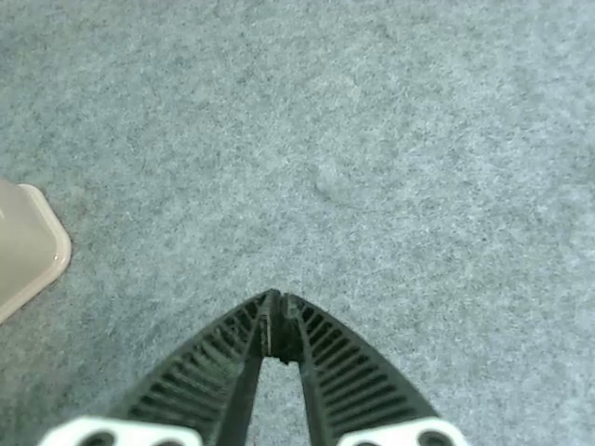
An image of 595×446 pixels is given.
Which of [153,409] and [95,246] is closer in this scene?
[153,409]

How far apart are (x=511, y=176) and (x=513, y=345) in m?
0.080

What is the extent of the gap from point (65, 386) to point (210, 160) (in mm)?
140

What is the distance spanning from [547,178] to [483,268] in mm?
55

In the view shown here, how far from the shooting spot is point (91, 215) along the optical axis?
24.6cm

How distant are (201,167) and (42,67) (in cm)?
15.6

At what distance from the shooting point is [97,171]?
0.841ft

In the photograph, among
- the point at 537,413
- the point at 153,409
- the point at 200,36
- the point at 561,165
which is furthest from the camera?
the point at 200,36

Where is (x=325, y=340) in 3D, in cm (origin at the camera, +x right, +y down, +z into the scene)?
(0.4, 2.9, 10.2)

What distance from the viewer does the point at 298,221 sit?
22.0cm

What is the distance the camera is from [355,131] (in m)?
0.233

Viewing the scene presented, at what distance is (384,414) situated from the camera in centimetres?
8.0

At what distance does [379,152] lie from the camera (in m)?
0.226

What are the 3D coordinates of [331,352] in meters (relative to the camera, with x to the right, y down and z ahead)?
(0.005, 0.030, 0.099)

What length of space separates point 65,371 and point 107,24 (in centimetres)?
23.2

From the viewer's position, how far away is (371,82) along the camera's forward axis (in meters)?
0.243

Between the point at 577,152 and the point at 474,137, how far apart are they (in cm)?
4.8

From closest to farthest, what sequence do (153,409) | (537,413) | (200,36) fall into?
1. (153,409)
2. (537,413)
3. (200,36)

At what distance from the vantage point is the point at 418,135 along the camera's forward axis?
225 mm

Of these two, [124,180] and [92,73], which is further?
[92,73]

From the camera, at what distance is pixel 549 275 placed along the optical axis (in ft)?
0.617

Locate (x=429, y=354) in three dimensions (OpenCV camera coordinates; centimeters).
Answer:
(5.4, 5.9, 18.8)

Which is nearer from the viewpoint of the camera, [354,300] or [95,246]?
[354,300]
